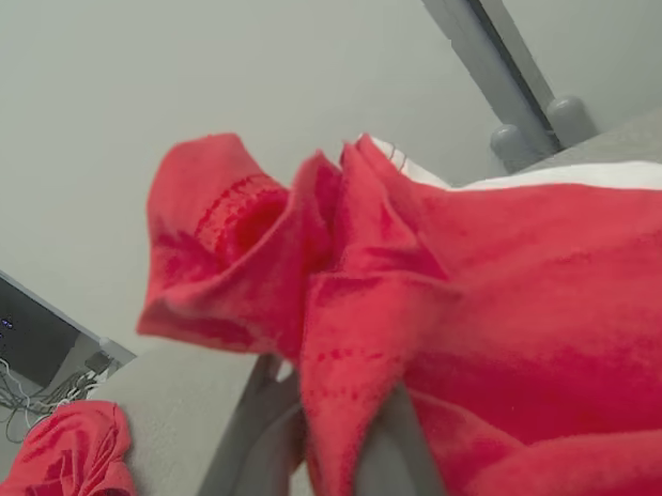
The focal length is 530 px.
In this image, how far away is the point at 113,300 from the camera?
1.044m

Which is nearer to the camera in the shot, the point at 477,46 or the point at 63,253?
the point at 477,46

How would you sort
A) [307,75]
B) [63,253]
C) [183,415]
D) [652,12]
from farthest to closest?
[63,253], [307,75], [652,12], [183,415]

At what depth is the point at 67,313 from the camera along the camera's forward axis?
3.627 ft

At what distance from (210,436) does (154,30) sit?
0.499 metres

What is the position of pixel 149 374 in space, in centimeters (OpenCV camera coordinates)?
(-18.2, 12.7, 51.9)

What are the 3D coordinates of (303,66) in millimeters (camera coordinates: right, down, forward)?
(-34, -215, 634)

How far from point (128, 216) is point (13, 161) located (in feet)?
0.642

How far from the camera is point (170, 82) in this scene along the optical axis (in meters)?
0.680

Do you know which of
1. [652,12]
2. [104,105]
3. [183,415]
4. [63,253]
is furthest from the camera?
[63,253]

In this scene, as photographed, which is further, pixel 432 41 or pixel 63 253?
pixel 63 253

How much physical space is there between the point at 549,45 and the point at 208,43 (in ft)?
1.263

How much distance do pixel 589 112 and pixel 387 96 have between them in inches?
9.06

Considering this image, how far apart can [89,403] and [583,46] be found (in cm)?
61.8

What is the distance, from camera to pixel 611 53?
565mm

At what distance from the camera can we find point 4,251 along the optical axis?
99.9cm

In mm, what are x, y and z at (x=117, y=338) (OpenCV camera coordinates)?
(-472, 200, 1145)

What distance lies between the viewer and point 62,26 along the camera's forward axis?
650 millimetres

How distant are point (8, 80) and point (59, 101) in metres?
0.075

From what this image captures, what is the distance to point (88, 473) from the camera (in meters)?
0.383

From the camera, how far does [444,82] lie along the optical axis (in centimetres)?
61.9

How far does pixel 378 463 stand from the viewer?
0.067 m
